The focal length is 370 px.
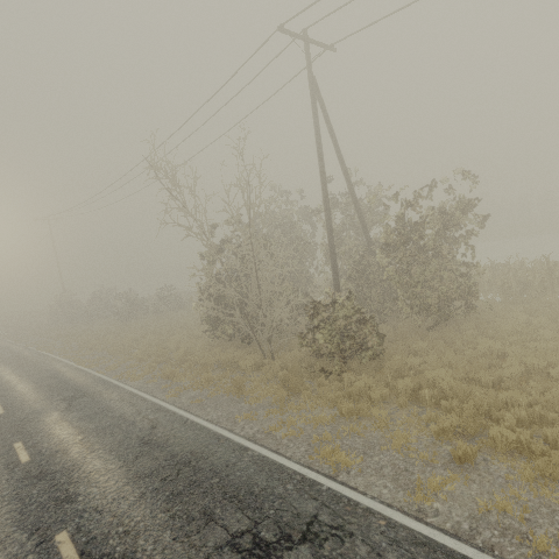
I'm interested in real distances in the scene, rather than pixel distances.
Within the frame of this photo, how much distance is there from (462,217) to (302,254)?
986 centimetres

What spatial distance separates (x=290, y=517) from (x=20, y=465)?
7684mm

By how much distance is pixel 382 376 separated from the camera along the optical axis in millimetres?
10675

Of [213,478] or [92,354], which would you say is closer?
[213,478]

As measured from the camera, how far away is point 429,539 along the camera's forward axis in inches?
194

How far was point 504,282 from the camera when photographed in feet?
52.7

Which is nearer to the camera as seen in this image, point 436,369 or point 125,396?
point 436,369

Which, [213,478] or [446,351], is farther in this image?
[446,351]

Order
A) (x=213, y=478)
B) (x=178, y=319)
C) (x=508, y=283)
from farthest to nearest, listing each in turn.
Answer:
(x=178, y=319)
(x=508, y=283)
(x=213, y=478)

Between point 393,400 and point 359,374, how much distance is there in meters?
2.22

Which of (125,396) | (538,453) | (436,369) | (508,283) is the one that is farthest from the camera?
(508,283)

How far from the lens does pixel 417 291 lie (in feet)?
42.5

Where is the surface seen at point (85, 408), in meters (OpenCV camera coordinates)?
(-6.55, 4.40, 13.04)

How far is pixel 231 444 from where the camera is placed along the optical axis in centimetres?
865

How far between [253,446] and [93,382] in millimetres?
10706

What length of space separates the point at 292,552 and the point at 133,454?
5284 mm

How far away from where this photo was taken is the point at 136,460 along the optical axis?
8689mm

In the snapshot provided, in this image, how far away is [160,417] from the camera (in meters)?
11.0

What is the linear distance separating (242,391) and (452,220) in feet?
31.4

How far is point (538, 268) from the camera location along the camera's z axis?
1658 cm

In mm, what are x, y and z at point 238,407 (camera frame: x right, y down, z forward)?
(-1195, 3797, 11072)

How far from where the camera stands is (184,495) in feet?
23.0

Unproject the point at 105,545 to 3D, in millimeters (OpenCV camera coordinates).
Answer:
(-2782, 4294, 6118)
